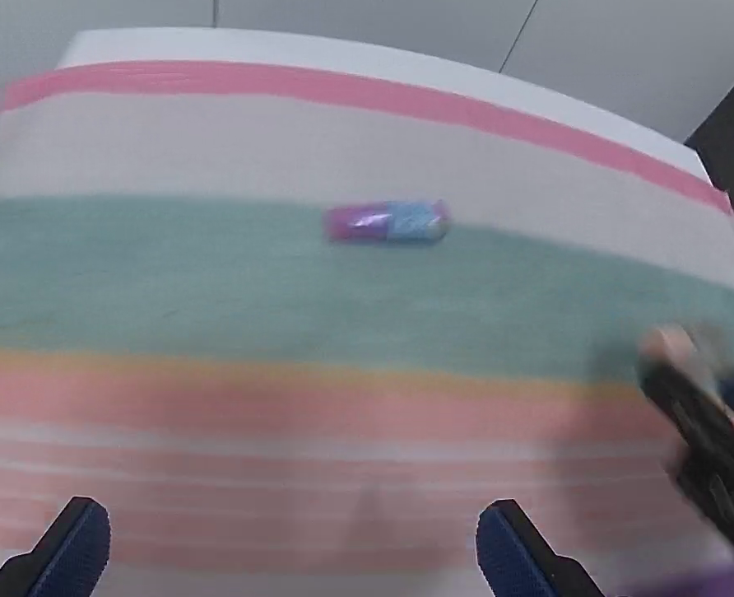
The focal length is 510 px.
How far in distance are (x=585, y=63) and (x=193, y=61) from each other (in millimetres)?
711

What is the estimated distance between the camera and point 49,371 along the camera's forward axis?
0.583 ft

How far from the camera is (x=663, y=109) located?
2.616ft

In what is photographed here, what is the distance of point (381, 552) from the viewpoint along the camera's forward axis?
0.589ft

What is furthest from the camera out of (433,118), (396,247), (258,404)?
(433,118)

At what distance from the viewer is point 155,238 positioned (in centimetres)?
21.8

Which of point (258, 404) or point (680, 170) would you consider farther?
point (680, 170)

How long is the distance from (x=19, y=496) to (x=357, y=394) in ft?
0.478

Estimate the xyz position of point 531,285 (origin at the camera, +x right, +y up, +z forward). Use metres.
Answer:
(0.088, 0.009, 0.260)

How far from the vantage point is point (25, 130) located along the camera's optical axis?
0.233 meters

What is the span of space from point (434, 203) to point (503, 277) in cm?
5.3

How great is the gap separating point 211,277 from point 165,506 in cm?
10.0

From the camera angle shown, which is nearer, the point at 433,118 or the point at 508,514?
the point at 508,514

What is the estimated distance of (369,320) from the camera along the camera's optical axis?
0.738 feet

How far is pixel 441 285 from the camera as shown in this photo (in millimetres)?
244

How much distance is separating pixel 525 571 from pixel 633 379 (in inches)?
8.02

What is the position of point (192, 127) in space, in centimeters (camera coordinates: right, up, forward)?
(-9.2, 9.7, 25.6)

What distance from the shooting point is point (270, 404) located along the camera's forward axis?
19.6 centimetres

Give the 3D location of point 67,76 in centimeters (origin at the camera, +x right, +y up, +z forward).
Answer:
(-18.2, 15.0, 25.9)

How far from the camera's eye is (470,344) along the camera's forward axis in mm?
233

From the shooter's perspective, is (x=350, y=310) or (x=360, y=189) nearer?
(x=350, y=310)

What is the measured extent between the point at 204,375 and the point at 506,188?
0.202m

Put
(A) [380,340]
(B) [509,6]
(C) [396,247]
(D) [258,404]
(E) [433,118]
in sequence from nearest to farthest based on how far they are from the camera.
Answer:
(D) [258,404] → (A) [380,340] → (C) [396,247] → (E) [433,118] → (B) [509,6]
